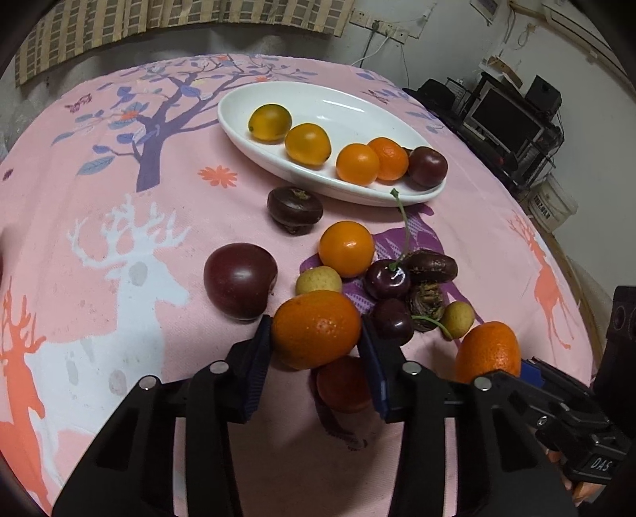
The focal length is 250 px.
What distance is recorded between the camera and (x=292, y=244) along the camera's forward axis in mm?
162

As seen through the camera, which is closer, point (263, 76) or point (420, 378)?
point (420, 378)

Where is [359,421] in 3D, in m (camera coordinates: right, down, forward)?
(0.024, 0.086, 0.109)

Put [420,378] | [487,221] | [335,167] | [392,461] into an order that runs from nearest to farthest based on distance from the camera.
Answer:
1. [420,378]
2. [392,461]
3. [335,167]
4. [487,221]

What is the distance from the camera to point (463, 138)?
868 millimetres

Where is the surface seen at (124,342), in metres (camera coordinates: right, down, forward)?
(-0.103, 0.043, 0.097)

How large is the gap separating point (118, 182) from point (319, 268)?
0.600 feet

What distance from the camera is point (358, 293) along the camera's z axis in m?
0.157

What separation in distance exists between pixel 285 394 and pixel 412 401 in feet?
0.228

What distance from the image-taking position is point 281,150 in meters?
0.211

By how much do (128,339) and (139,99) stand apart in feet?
1.130

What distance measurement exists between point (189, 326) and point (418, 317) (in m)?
0.134

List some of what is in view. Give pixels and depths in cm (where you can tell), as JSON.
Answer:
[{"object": "white oval plate", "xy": [358, 111], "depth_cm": 30.6}, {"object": "monitor", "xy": [505, 115]}, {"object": "large plum", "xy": [239, 280], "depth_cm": 10.7}, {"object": "white bucket", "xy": [553, 205]}, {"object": "dark plum", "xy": [427, 167], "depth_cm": 20.3}, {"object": "orange citrus fruit", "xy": [318, 338], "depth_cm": 9.6}]

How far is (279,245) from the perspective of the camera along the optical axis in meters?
0.159

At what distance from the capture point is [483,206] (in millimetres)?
282

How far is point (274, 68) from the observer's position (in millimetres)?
405

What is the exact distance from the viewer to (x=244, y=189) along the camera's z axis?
0.586 feet

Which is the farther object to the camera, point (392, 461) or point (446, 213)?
point (446, 213)
